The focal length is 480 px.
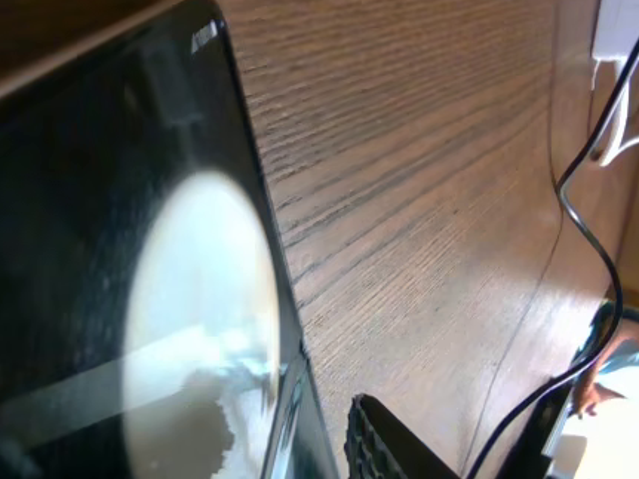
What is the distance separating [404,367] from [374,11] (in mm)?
132

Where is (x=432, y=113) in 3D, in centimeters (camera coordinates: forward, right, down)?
(16.9, 3.8, -4.3)

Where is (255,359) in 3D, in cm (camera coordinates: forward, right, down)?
(11.9, -1.6, 3.0)

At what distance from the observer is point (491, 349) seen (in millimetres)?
292

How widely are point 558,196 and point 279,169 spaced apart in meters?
0.27

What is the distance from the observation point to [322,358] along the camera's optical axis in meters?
0.15

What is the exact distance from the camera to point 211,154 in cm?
9.3

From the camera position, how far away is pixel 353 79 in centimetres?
13.0

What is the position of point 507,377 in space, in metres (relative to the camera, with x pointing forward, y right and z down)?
(0.340, 0.127, 0.094)

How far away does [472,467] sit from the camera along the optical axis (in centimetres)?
32.5

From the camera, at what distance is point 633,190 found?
599mm

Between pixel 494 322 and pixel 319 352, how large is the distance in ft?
0.56

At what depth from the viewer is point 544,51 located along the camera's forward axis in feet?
0.81

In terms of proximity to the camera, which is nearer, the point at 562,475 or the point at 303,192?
the point at 303,192

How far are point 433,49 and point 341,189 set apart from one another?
0.200 ft

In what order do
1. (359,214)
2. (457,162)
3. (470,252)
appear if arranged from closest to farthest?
1. (359,214)
2. (457,162)
3. (470,252)

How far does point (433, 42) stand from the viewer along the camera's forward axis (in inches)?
6.26

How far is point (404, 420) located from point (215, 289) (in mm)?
140

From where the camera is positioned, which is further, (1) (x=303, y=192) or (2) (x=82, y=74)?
(1) (x=303, y=192)

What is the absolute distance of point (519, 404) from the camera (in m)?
0.39

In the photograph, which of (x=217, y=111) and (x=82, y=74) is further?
(x=217, y=111)

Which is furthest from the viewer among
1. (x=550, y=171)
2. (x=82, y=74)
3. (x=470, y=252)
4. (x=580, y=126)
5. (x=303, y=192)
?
(x=580, y=126)

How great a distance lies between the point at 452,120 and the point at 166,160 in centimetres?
12.7
